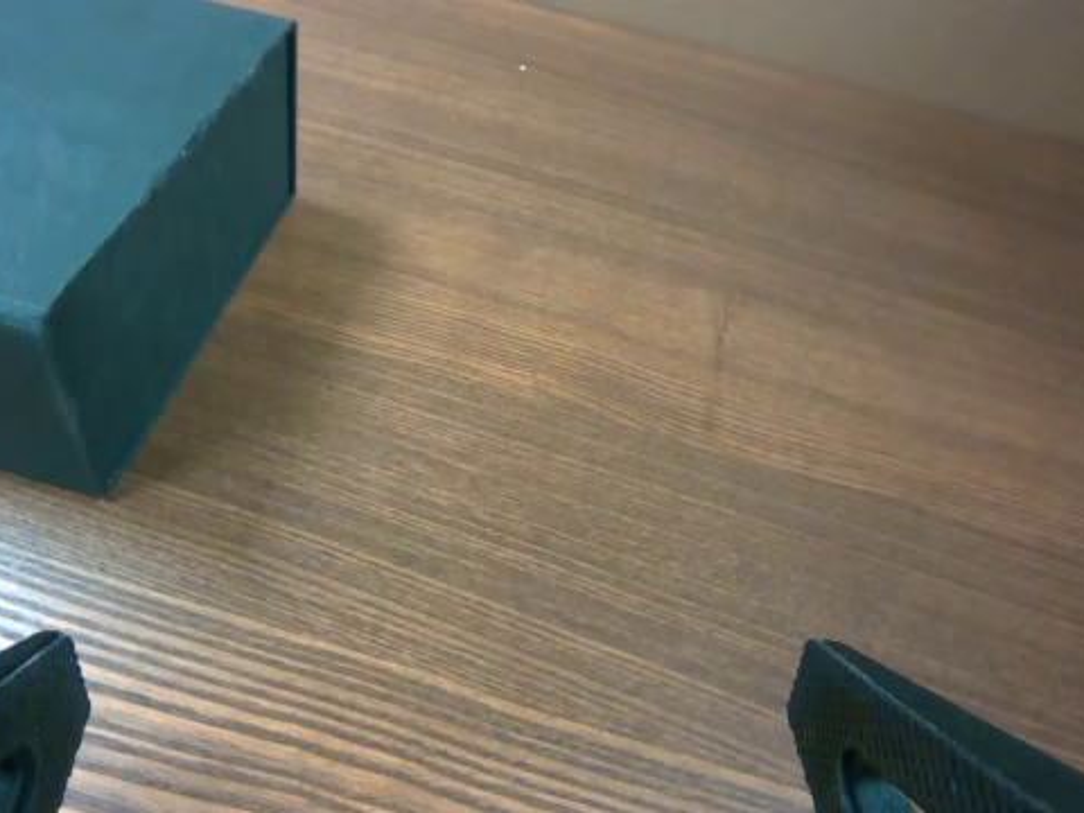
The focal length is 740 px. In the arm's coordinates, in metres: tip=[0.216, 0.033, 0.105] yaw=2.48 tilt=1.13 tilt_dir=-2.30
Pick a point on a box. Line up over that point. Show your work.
Box: at (12, 159)
Spot straight below the gripper: below the image
Offset right in the image ≈ -0.121 m
Offset up in the image ≈ 0.154 m
Image right, in the arm's axes = (cos(yaw), sin(yaw)) = (cos(2.48), sin(2.48)) = (-0.789, 0.614)
Image up, in the arm's axes = (-sin(yaw), cos(yaw)) = (-0.614, -0.789)
Move = offset right × image right + offset up × image up = -0.121 × (-0.789, 0.614) + 0.154 × (-0.614, -0.789) = (0.001, -0.196) m
New position = tip + move = (0.216, 0.033) + (0.001, -0.196) = (0.217, -0.163) m
Distance to move = √(0.001² + (-0.196)²) = 0.196 m
Lined up before moving (within 0.02 m)? 0.196 ≥ 0.02, so no
